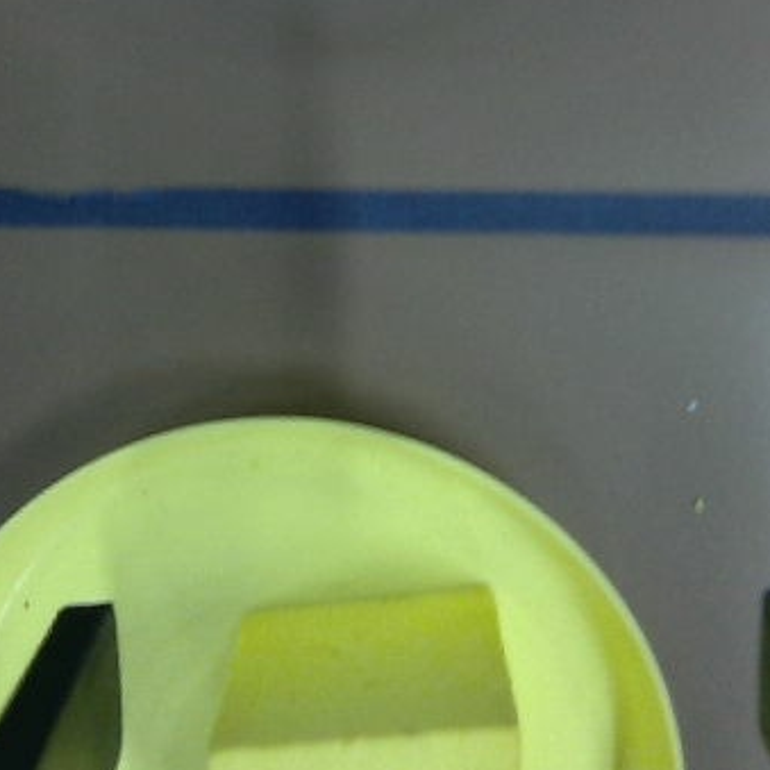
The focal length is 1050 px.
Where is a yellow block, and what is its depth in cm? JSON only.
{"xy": [357, 693], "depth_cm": 23.3}
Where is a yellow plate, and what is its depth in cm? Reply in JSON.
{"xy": [210, 523], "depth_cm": 27.0}
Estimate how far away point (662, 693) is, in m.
0.259
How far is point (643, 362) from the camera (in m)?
0.266
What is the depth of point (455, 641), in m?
0.249
